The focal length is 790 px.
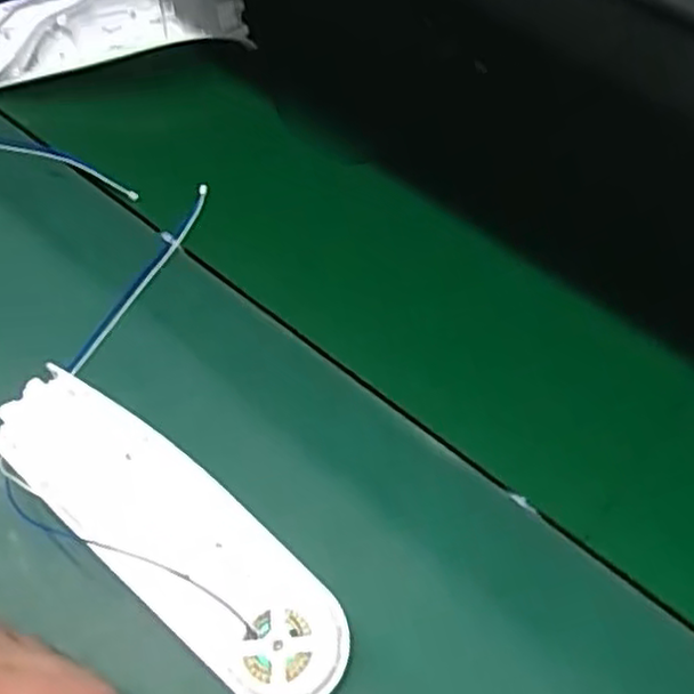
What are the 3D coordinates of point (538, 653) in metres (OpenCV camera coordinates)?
(0.081, 0.129, 0.339)

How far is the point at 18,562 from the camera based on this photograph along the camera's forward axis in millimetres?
354

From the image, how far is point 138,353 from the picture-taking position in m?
0.414

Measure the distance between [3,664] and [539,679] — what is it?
208 millimetres

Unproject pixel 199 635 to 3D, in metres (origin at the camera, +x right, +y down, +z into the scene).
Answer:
(-0.058, 0.112, 0.311)

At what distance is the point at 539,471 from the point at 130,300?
0.294 m

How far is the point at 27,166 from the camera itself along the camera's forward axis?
48.0 cm

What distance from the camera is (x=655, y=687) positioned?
1.088ft

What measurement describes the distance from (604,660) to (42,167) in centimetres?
40.6

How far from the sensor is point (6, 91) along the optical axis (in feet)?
1.708

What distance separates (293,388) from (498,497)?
0.374 ft

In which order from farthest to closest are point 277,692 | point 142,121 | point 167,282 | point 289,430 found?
point 142,121 → point 167,282 → point 289,430 → point 277,692

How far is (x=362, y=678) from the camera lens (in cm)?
33.3

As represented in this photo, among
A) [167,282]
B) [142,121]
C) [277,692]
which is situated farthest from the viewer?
[142,121]

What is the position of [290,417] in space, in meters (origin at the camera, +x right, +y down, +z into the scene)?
(-0.028, 0.035, 0.399)

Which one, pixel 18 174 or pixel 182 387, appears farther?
pixel 18 174

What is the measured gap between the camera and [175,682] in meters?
0.325

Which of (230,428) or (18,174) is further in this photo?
(18,174)

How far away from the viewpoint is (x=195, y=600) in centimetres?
30.8

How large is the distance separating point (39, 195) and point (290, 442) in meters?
0.219

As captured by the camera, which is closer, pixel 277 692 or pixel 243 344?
pixel 277 692

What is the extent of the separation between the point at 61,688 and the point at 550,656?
0.641 ft

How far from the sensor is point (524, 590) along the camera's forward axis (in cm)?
35.3
